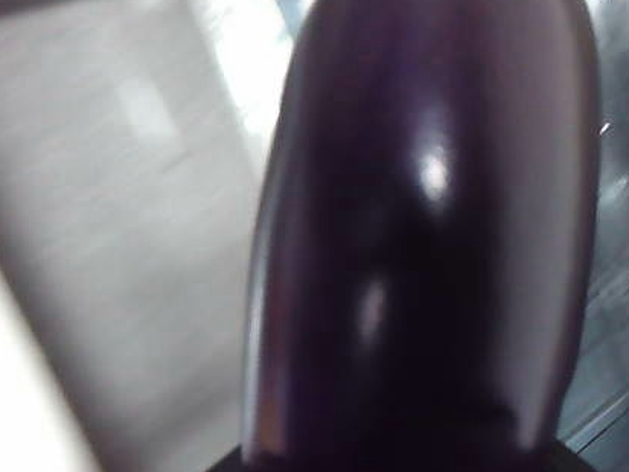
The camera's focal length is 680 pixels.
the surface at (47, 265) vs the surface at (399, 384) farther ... the surface at (47, 265)
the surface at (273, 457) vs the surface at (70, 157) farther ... the surface at (70, 157)
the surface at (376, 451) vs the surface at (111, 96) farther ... the surface at (111, 96)
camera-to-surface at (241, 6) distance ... 26.6 centimeters
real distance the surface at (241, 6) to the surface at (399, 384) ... 21.7 centimeters
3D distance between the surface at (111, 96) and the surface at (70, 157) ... 2.5 centimeters
